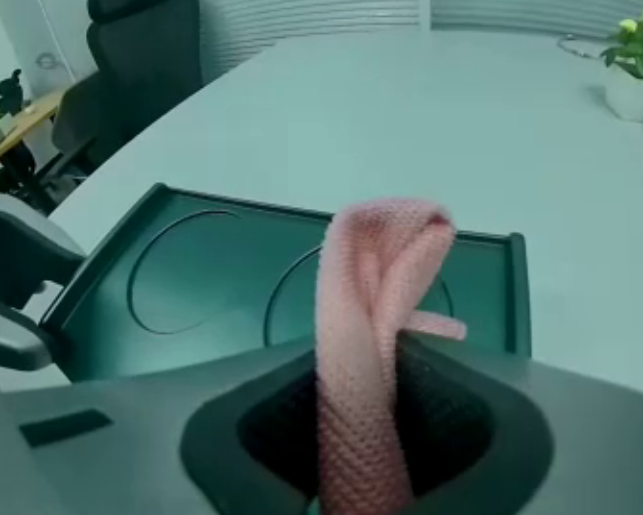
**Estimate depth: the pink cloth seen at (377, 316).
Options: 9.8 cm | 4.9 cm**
9.8 cm

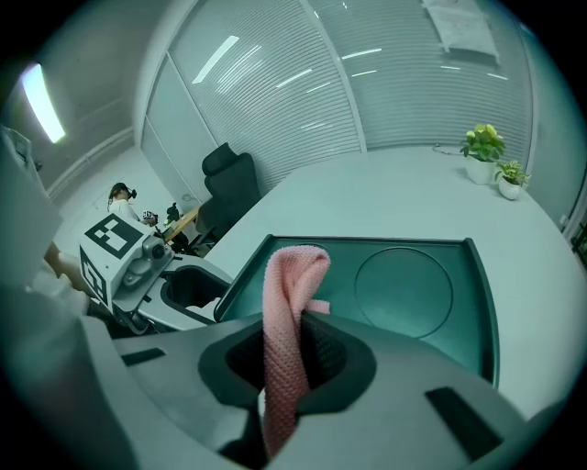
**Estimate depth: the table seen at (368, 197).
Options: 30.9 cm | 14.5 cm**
30.9 cm

